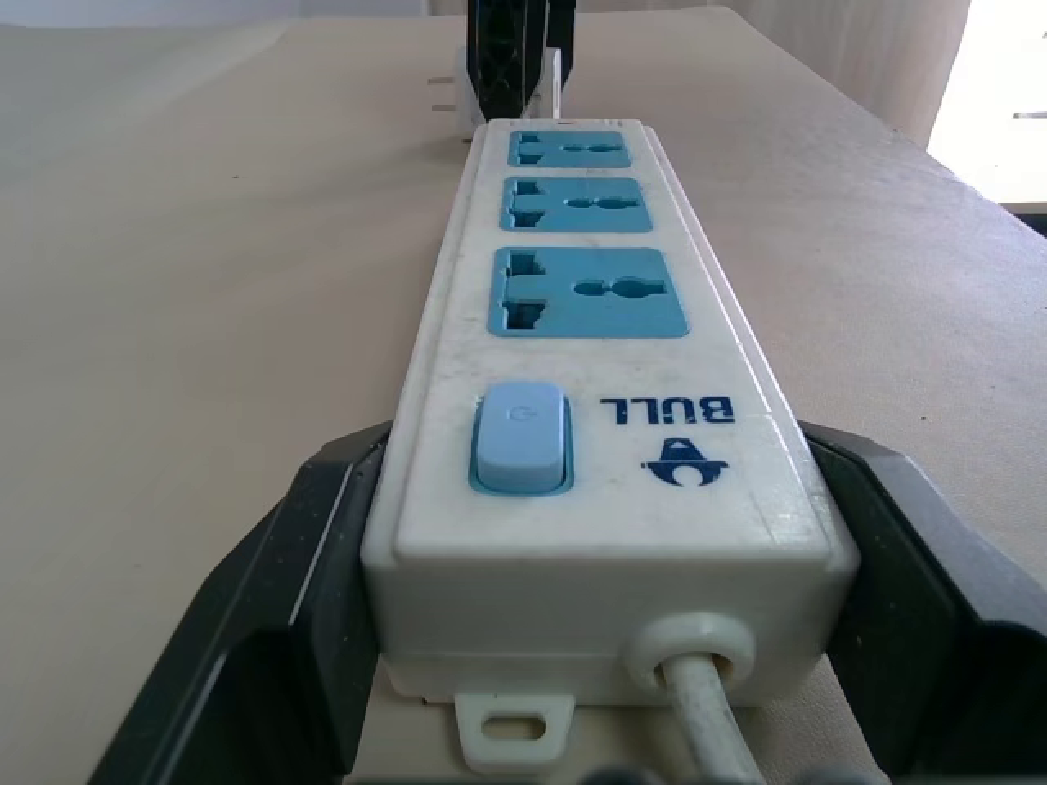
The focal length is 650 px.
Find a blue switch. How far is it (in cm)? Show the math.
Pixel: (519, 435)
Edges: (471, 438), (570, 438)
Size in pixels = 570 - 471 = 99 px
Physical size ≈ 1.3 cm
Depth = focal length · physical size / size in pixels = 650 · 1.3 / 99 = 8.5 cm
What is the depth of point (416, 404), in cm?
9.5
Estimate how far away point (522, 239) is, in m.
0.141
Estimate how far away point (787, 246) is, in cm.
21.1
